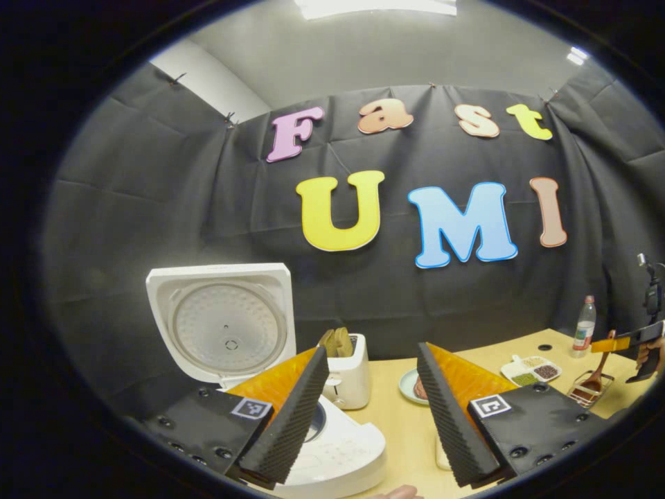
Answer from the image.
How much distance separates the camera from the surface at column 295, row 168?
About 91 centimeters
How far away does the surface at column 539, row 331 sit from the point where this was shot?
About 54 centimeters
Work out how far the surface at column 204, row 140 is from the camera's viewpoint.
About 91 centimeters
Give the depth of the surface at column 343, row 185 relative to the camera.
About 84 centimeters
